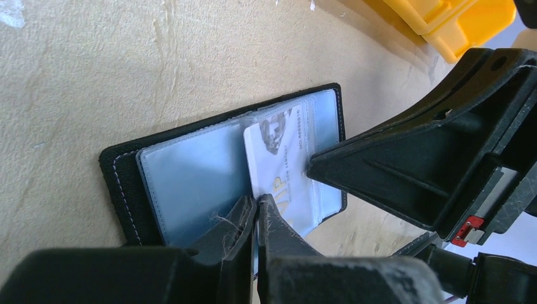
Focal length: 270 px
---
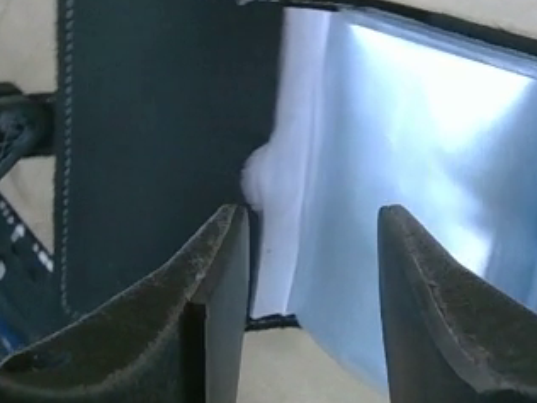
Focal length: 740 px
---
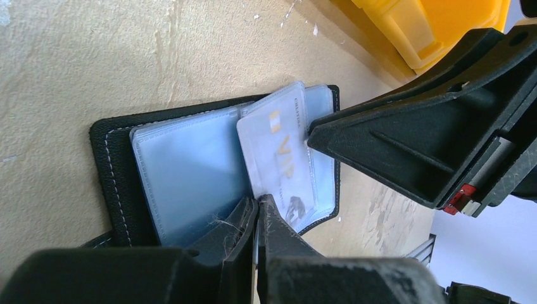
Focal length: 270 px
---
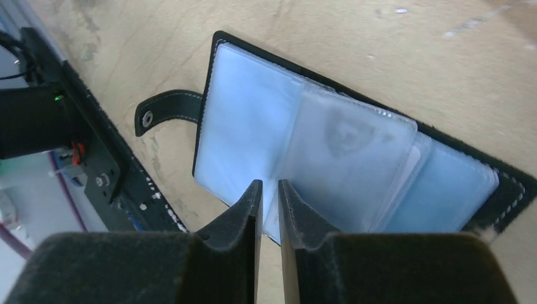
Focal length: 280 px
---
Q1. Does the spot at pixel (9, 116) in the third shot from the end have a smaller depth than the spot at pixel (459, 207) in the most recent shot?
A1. no

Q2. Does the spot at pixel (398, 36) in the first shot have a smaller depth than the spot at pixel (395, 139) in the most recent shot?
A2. no

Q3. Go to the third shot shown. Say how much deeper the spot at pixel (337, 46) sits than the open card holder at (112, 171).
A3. 101 millimeters

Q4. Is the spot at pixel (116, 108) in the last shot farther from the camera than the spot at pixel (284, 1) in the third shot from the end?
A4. yes

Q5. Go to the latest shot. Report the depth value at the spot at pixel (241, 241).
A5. 69 millimeters

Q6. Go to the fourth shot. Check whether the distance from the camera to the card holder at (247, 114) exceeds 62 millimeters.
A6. yes

